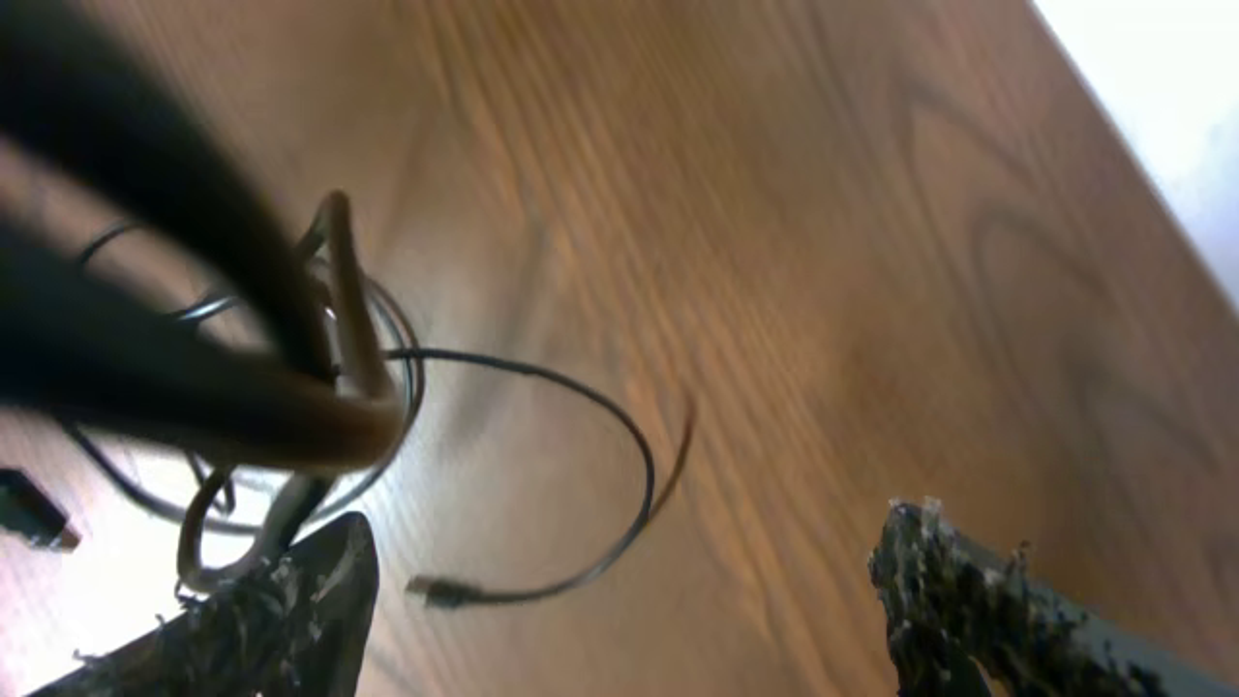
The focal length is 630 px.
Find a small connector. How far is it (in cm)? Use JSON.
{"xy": [446, 593], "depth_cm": 35.2}
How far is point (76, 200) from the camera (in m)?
0.36
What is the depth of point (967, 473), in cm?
36.9
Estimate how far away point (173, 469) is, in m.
0.35
